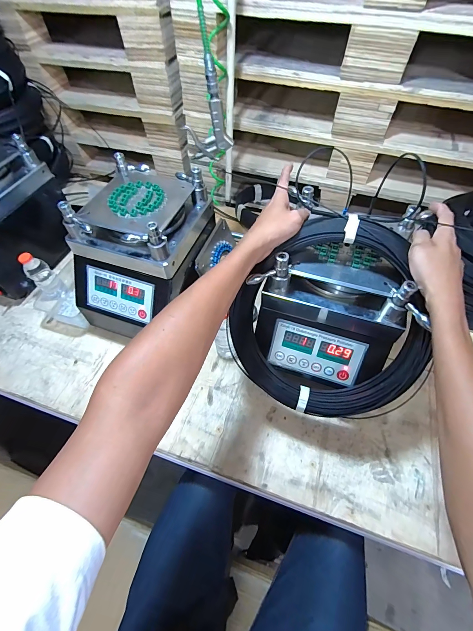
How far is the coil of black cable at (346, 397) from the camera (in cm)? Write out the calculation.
Edge pixels: (229, 331), (429, 332)
Actual span ≈ 30.3 cm
Apparent span = √((429 - 229)² + (332 - 331)²) = 200 px
Focal length ≈ 300 px
Distance = focal length × actual span / apparent span = 300 × 30.3 / 200 = 45.5 cm
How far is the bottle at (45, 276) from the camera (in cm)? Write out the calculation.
Edge pixels: (21, 253), (59, 298)
Actual span ≈ 14.1 cm
Apparent span = √((59 - 21)² + (298 - 253)²) = 59 px
Distance = focal length × actual span / apparent span = 300 × 14.1 / 59 = 71.7 cm
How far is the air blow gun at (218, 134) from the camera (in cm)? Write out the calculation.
Edge pixels: (204, 54), (223, 155)
Actual span ≈ 20.3 cm
Apparent span = √((223 - 204)² + (155 - 54)²) = 103 px
Distance = focal length × actual span / apparent span = 300 × 20.3 / 103 = 59.1 cm
